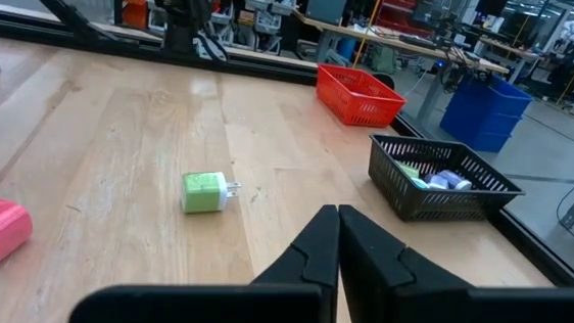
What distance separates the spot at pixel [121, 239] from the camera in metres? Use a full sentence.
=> The distance between the camera and the spot at pixel [121, 239] comes out to 0.251 m.
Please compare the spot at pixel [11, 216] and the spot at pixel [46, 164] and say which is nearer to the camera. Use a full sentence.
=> The nearer to the camera, of the spot at pixel [11, 216] and the spot at pixel [46, 164], is the spot at pixel [11, 216].
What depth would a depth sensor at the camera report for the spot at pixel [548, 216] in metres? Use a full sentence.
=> The spot at pixel [548, 216] is at a depth of 2.048 m.
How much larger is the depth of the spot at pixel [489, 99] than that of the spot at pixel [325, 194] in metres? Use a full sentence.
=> Along the depth axis, the spot at pixel [489, 99] lies beyond the spot at pixel [325, 194] by 2.115 m.
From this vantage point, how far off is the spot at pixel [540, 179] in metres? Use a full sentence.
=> From the viewpoint of this photo, the spot at pixel [540, 179] is 2.485 m away.
